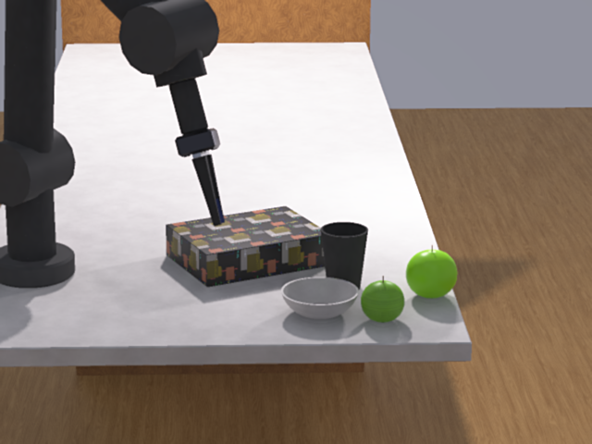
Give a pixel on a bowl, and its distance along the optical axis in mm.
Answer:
(319, 297), 2545 mm

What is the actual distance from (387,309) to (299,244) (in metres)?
0.269

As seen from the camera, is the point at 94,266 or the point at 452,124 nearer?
the point at 94,266

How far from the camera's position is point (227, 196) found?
119.85 inches

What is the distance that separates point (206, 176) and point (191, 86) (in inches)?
5.17

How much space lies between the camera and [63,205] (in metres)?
2.990

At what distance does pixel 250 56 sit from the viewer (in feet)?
13.415

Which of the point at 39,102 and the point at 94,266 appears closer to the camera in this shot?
the point at 39,102

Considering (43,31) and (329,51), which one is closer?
(43,31)

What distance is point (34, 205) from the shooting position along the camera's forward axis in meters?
2.588

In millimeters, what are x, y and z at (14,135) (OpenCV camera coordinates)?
(-427, -131, 2551)

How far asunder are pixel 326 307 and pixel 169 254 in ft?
1.261

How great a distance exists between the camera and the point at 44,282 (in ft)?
8.539

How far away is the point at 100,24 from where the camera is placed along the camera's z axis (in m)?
4.200

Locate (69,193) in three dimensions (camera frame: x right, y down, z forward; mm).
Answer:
(-411, -51, 3056)

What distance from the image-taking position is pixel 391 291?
244.9 centimetres

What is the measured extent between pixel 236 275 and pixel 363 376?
192.5cm

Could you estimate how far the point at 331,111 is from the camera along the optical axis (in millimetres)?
3608
